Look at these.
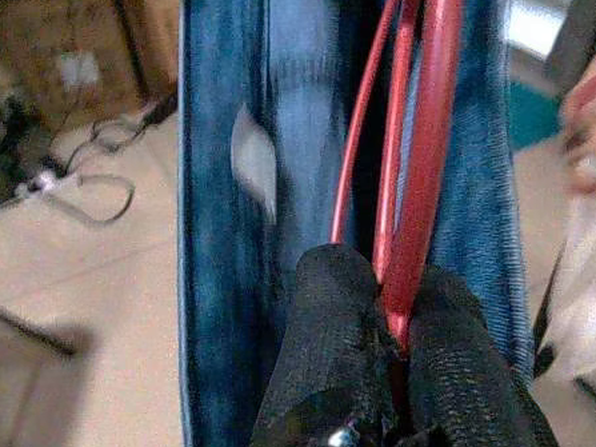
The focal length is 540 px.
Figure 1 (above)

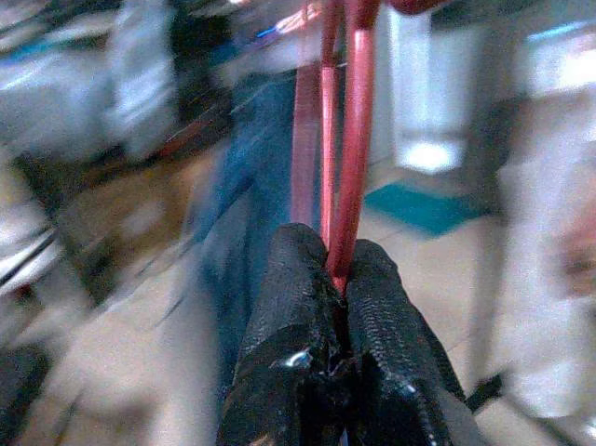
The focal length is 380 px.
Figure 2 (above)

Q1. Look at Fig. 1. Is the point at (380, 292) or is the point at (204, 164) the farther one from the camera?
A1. The point at (204, 164)

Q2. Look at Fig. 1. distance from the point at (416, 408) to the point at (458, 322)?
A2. About 1.4 cm

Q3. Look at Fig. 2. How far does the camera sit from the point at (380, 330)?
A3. About 6.1 cm

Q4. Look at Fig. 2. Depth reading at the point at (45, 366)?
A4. About 89.6 cm

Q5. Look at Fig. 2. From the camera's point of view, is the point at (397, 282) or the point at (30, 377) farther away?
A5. The point at (30, 377)

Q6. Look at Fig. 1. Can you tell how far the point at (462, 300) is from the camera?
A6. About 7.5 cm

